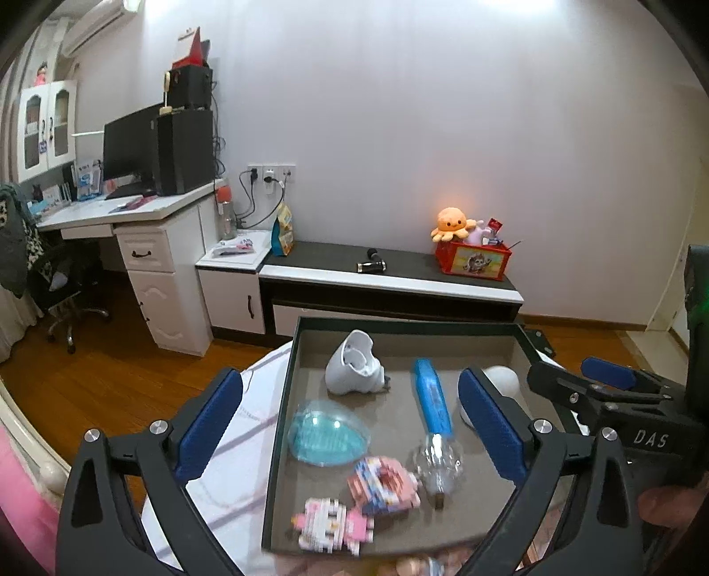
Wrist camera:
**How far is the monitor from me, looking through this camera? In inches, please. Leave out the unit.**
37.5

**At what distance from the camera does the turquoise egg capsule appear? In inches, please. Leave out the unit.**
8.8

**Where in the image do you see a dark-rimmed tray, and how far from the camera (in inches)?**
(399, 324), 11.9 inches

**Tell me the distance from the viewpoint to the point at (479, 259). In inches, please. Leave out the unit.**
45.5

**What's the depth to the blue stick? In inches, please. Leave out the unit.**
10.1

